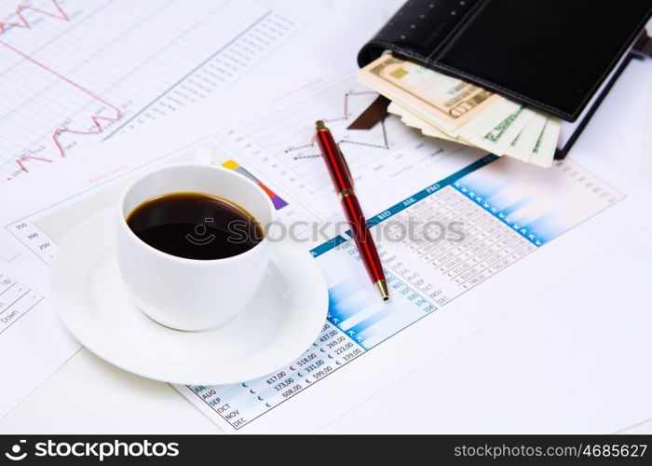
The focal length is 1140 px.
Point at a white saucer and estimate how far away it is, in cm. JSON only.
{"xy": [175, 349], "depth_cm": 57.3}
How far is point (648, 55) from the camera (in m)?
0.870
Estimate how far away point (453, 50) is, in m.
0.760
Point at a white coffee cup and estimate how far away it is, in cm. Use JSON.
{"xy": [183, 275], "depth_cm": 54.6}
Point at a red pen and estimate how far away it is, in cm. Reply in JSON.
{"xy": [351, 208], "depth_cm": 66.9}
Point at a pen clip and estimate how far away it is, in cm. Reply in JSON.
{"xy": [346, 166], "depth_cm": 69.4}
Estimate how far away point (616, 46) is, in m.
0.776
